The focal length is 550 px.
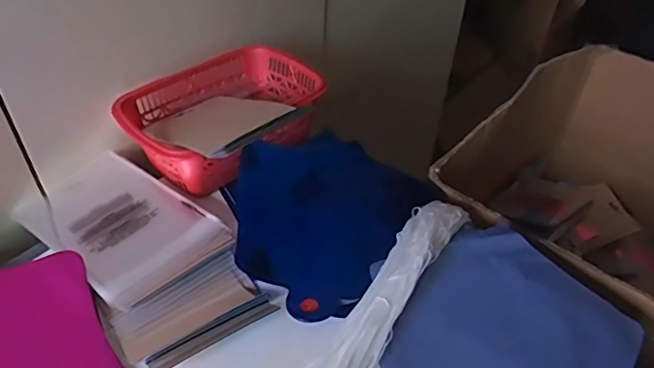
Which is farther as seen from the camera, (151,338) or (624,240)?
(624,240)

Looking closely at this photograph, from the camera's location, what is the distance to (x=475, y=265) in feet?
1.78

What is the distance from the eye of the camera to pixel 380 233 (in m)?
0.56

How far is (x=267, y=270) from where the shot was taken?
0.50 meters

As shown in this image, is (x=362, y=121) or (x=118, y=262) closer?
(x=118, y=262)

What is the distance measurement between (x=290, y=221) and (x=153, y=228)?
0.444 ft

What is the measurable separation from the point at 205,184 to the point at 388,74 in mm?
706

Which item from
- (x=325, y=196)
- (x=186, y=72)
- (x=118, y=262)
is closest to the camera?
(x=118, y=262)

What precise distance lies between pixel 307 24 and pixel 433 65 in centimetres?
46.1

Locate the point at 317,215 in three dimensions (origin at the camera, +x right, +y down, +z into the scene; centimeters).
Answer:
(-1.0, 3.3, 56.3)

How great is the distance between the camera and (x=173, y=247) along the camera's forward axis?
1.693 feet

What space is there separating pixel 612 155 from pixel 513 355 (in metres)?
0.88

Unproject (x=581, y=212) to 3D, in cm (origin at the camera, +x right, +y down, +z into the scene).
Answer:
(49.3, 5.5, 105.8)

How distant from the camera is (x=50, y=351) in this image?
1.470 ft

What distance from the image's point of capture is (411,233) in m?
0.55

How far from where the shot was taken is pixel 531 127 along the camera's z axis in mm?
941

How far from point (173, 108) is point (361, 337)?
36.8 cm

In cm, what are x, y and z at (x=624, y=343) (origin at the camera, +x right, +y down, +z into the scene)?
(27.0, 14.5, 48.8)

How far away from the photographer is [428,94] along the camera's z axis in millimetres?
1232

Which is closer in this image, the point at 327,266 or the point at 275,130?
the point at 327,266

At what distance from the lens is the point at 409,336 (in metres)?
0.47

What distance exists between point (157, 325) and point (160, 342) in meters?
0.02

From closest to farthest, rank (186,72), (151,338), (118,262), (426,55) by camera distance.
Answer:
(151,338) → (118,262) → (186,72) → (426,55)
